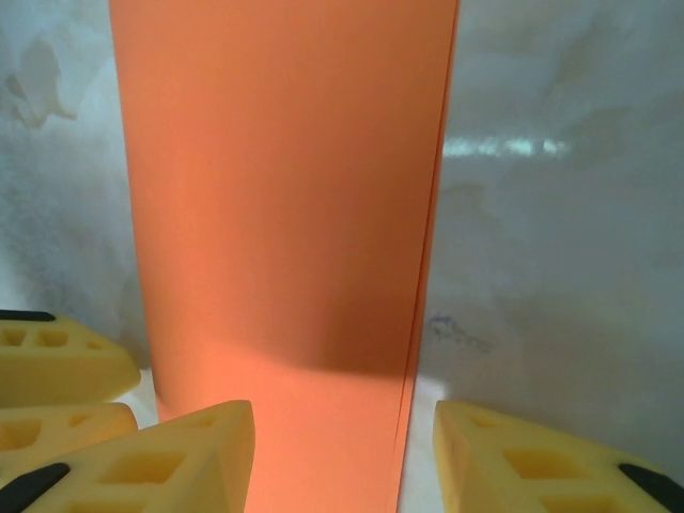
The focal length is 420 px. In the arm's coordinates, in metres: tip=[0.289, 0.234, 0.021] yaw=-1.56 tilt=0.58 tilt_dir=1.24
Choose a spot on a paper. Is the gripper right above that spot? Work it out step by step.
Paper: pixel (278, 183)
Spot straight below the gripper: (369, 395)
Offset right in the picture ~ -0.023 m
Offset up in the picture ~ 0.050 m
Picture right, in the arm's axes = (cos(yaw), sin(yaw)) = (cos(-1.56), sin(-1.56)) = (0.011, -1.000)
Picture up, in the arm's axes = (-sin(yaw), cos(yaw)) = (1.000, 0.011)
Move = offset right * picture right + offset up * picture up = -0.023 * (0.011, -1.000) + 0.050 * (1.000, 0.011) = (0.050, 0.024) m
Goal = tip + move = (0.289, 0.234) + (0.050, 0.024) = (0.339, 0.258) m
Distance to move = sqrt(0.050**2 + 0.024**2) = 0.055 m
Lined up (within 0.02 m)? 0.055 >= 0.02, so no
